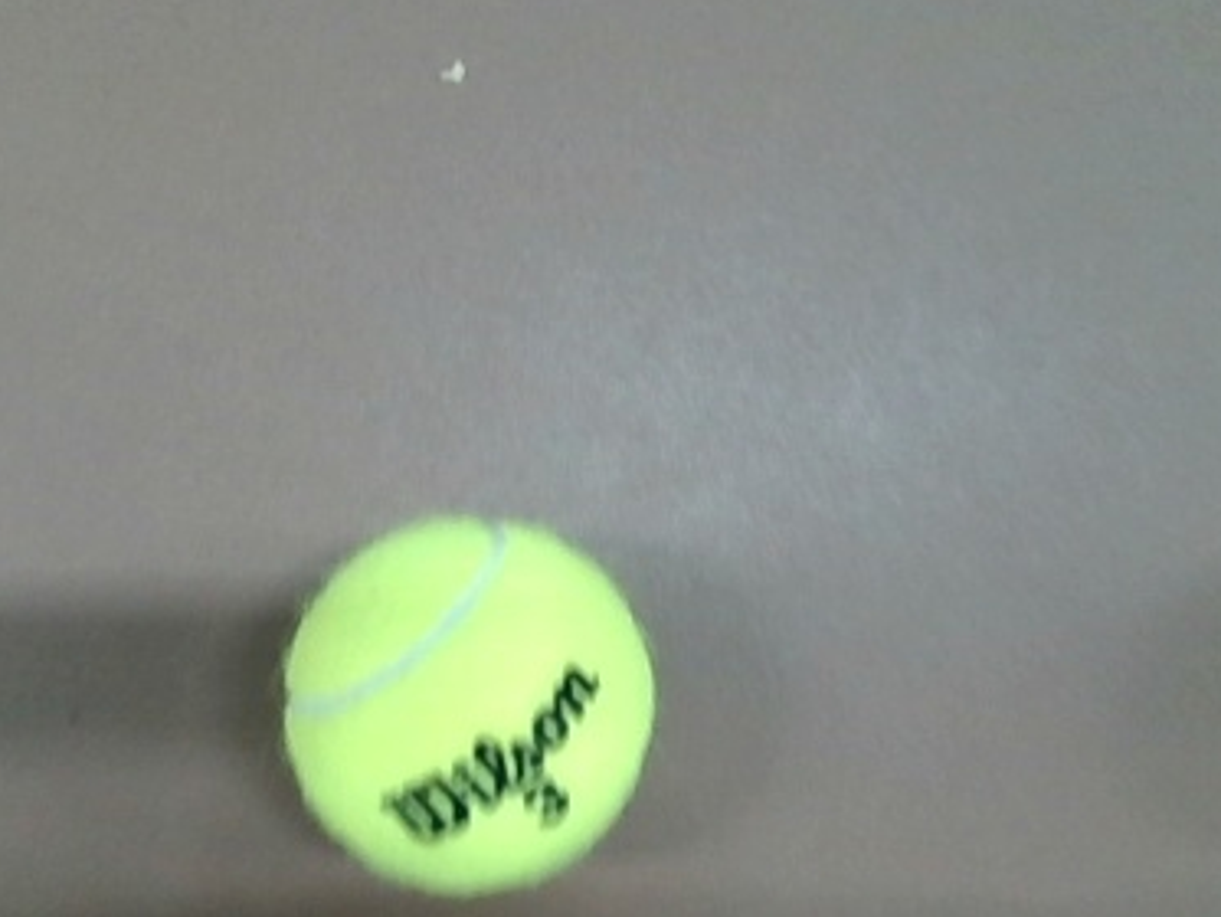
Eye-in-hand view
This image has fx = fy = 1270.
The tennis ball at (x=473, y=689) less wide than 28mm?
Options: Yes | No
No
